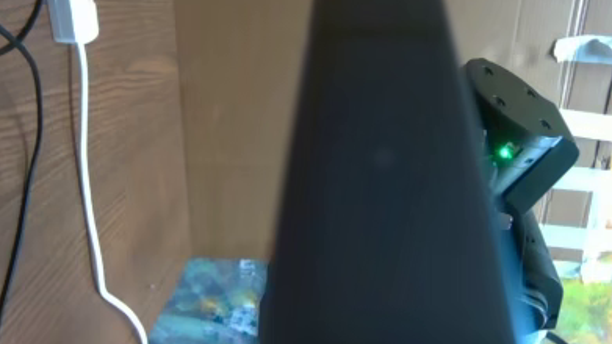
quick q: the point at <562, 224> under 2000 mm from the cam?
Yes
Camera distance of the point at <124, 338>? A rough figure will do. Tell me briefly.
Around 718 mm.
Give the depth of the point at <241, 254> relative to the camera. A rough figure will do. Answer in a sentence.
That's 1083 mm.
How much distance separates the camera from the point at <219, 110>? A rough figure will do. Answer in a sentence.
I'd say 996 mm.
